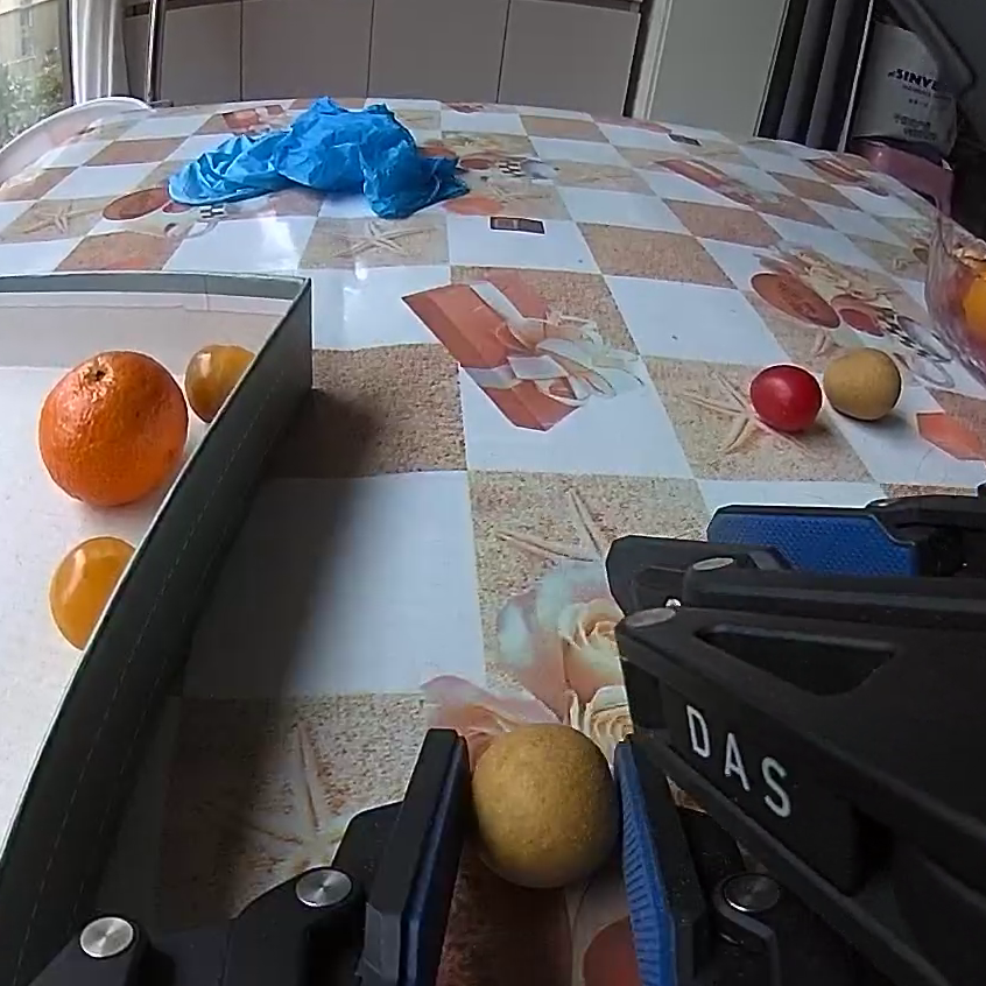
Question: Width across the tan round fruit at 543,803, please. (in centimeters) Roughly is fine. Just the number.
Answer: 2

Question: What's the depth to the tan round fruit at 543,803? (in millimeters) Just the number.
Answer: 105

